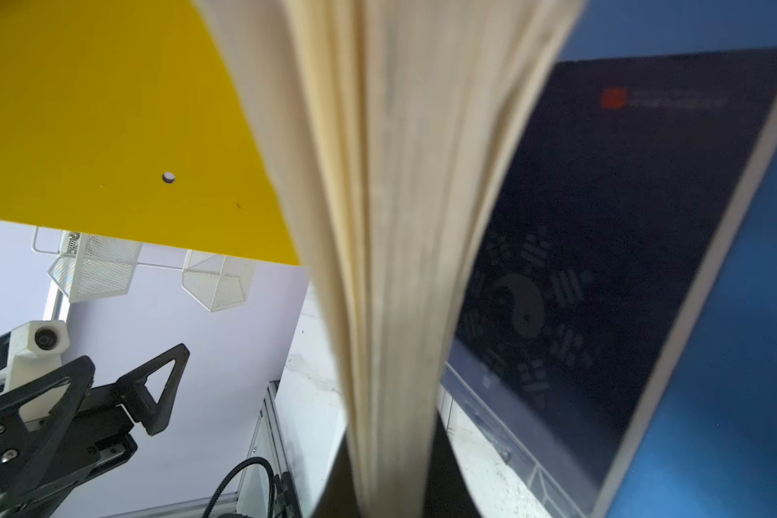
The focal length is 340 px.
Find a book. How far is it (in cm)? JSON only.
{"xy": [646, 149], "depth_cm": 9.5}
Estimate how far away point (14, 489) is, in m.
0.224
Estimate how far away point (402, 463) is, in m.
0.068
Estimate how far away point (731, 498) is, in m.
0.078
